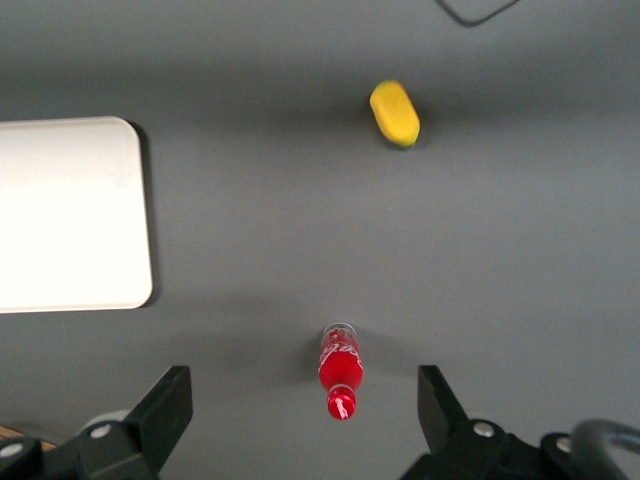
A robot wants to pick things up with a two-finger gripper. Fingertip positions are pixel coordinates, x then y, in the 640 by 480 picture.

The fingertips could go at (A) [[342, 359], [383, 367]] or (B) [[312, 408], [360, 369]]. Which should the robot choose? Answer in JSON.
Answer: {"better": "B", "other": "misses"}

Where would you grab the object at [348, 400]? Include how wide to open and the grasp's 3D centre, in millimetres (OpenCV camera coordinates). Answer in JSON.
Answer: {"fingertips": [[313, 376], [372, 401]], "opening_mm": 68, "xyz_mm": [19, 156, 403]}

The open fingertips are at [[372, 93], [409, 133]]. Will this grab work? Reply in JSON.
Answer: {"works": false, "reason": "finger_hits_object"}

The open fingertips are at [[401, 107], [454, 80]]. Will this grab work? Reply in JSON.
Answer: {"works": false, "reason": "finger_hits_object"}

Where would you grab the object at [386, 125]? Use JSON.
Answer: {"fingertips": [[367, 133], [418, 103]]}

